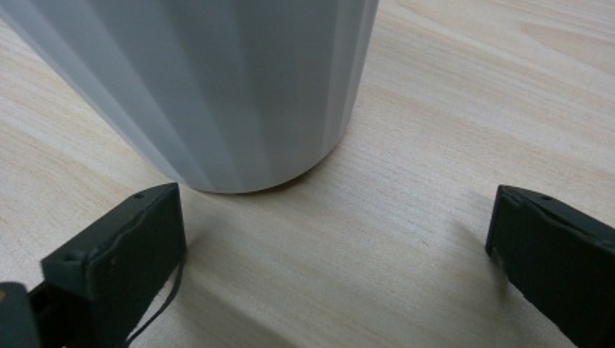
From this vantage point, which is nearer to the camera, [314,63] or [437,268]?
[314,63]

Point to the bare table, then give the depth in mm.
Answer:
(448,109), 147 mm

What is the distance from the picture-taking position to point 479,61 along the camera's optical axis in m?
0.16

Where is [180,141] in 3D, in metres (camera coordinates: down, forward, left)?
(-0.009, 0.085, 0.034)

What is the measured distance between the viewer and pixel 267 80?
7.1 centimetres

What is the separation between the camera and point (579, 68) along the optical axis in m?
0.16

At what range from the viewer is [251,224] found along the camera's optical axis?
0.403ft

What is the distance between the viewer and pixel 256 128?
0.08 m

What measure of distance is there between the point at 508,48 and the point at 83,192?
0.21 metres

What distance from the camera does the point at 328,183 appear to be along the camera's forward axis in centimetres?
13.1

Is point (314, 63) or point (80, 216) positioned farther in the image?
point (80, 216)

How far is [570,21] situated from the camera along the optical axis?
17.3cm

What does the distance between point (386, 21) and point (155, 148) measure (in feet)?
0.47

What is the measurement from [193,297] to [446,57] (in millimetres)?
161

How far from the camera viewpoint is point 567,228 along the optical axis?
66 millimetres

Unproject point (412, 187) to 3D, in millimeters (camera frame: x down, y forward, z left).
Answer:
(6, 130, -44)

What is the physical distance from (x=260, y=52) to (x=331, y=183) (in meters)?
0.07

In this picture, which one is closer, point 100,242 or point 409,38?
point 100,242
